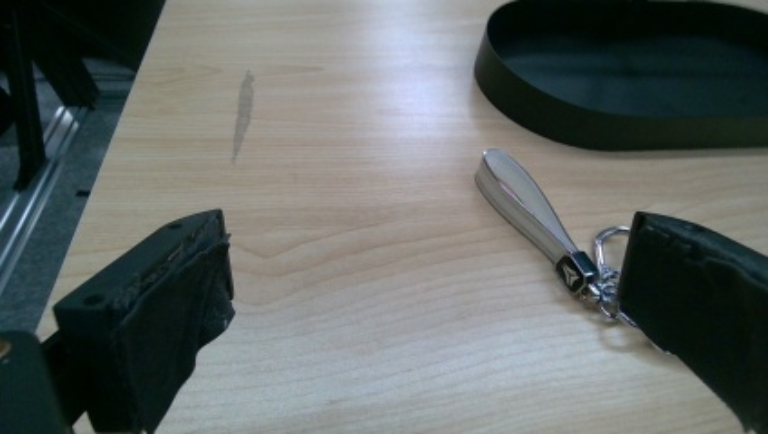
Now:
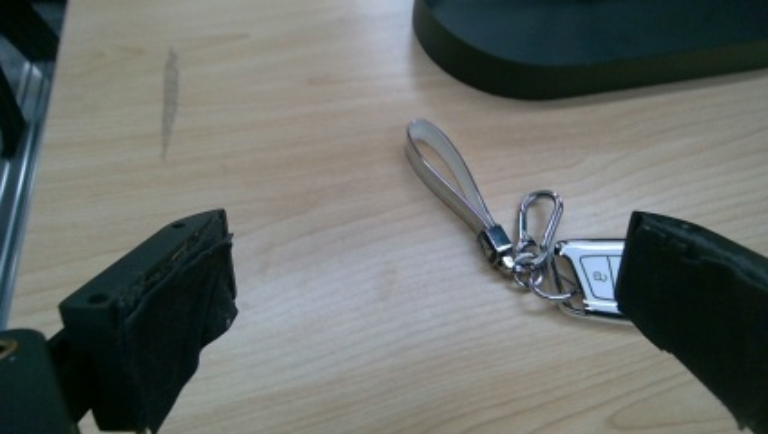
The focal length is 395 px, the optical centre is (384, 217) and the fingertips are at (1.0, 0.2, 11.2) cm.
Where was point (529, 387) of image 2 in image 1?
[630, 430]
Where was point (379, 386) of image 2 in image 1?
[461, 412]
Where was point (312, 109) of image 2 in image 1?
[382, 135]
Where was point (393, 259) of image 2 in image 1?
[470, 279]
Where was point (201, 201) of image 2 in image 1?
[270, 204]
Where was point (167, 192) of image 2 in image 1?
[235, 192]
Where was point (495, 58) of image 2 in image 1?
[563, 103]
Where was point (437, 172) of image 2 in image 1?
[516, 197]
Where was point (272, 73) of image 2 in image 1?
[343, 101]
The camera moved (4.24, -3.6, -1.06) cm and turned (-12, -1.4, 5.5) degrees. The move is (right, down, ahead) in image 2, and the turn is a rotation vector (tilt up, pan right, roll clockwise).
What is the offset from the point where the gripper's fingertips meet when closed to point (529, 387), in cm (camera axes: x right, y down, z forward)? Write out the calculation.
Same point in image 1: (630, 430)
Lens distortion: small
Corrected for the turn = (630, 430) rotated by (12, 1.4, -5.5) degrees = (638, 313)
Shift in x = 638 - 529 = 109 px
Pixels from centre = 638 - 384 = 254 px
Depth = (focal length · move right - pixels from centre · move ahead) / shift = (395 · 4.24 - 254 · (-1.06)) / 109 = (1674.8 - (-269.24)) / 109 = 1944.04 / 109 = 17.8 cm
Right of the camera ≈ 6.6 cm
Down from the camera ≈ 7.8 cm
From the fingertips = (right, down, depth) - fingertips = (6.6, 7.8, 17.8) - (1.0, 0.2, 11.2) = (5.6, 7.6, 6.6) cm
Between the fingers? no
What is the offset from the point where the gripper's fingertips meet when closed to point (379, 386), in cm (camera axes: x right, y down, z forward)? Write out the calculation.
Same point in image 1: (461, 412)
Lens distortion: small
Corrected for the turn = (461, 412) rotated by (12, 1.4, -5.5) degrees = (478, 310)
Shift in x = 478 - 379 = 99 px
Pixels from centre = 478 - 384 = 94 px
Depth = (focal length · move right - pixels from centre · move ahead) / shift = (395 · 4.24 - 94 · (-1.06)) / 99 = (1674.8 - (-99.64)) / 99 = 1774.44 / 99 = 17.9 cm
Right of the camera = (x - centre x) · depth / focal length = (379 - 384) · 17.9 / 395 = -0.2 cm
Down from the camera = (y - centre y) · depth / focal length = (386 - 217) · 17.9 / 395 = 7.7 cm
From the fingertips = (right, down, depth) - fingertips = (-0.2, 7.7, 17.9) - (1.0, 0.2, 11.2) = (-1.2, 7.5, 6.7) cm
Between the fingers? no
